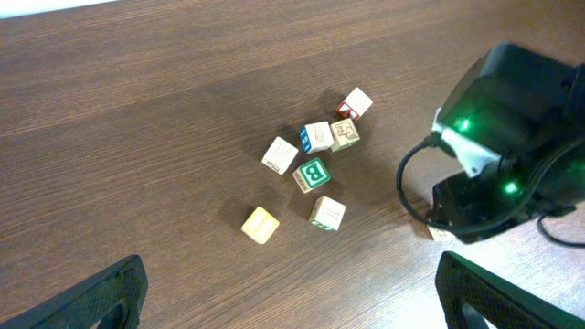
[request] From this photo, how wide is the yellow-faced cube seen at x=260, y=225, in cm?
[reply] Close to 3.0 cm.
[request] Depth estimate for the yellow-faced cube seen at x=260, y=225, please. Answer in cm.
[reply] Estimated at 32.1 cm.
